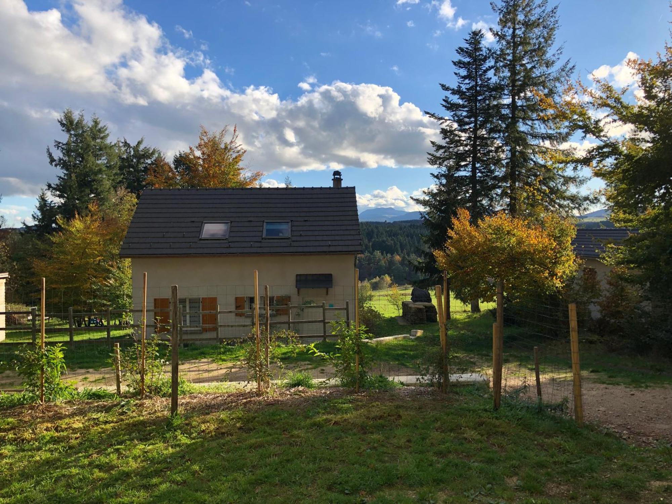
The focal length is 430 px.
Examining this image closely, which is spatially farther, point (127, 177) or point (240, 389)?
point (127, 177)

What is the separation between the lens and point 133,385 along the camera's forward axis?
7.00 meters

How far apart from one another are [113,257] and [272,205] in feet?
32.2

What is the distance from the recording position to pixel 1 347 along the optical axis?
14.6m

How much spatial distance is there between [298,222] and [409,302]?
25.7 feet

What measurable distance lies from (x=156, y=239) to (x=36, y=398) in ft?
31.1

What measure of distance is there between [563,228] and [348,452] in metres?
13.1

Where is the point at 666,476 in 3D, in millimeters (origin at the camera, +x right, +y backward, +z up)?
(3424, -4441, -2333)

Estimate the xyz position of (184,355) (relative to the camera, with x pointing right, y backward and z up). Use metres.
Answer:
(-4.40, -12.47, -3.02)

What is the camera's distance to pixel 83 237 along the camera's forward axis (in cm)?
2155

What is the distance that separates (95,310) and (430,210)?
17.9 metres

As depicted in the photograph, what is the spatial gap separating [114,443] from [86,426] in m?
0.86

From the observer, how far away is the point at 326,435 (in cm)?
538

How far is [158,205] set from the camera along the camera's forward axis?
17.4 meters

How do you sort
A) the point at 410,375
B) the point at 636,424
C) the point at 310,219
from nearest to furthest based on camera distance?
1. the point at 636,424
2. the point at 410,375
3. the point at 310,219

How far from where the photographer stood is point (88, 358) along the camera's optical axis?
1200 centimetres

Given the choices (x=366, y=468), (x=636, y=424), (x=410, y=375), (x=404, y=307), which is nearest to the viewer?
(x=366, y=468)

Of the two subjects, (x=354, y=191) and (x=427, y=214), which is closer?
(x=354, y=191)

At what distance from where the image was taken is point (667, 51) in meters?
9.70

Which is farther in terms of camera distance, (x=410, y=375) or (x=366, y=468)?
(x=410, y=375)

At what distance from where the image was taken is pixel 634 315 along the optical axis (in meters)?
12.5

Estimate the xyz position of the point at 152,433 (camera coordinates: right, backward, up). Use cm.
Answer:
(-236, -550, -234)

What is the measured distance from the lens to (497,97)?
22297 millimetres
